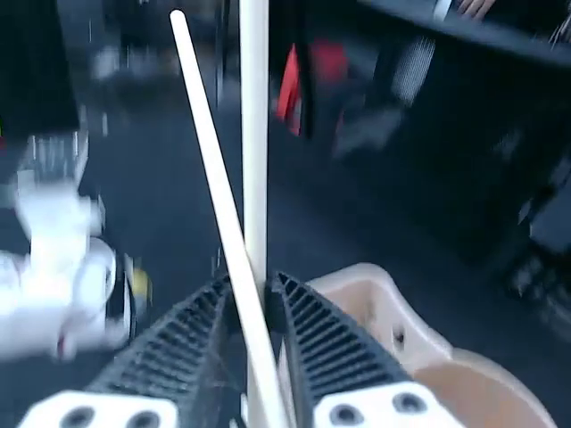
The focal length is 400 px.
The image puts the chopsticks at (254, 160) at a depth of 12.4 cm.
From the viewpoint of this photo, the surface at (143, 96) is 176.4 cm away.
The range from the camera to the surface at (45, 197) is 46.3 cm.
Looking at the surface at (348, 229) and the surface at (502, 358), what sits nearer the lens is the surface at (502, 358).
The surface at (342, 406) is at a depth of 7.5 cm.
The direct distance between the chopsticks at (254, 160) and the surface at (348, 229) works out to 38.0 cm.
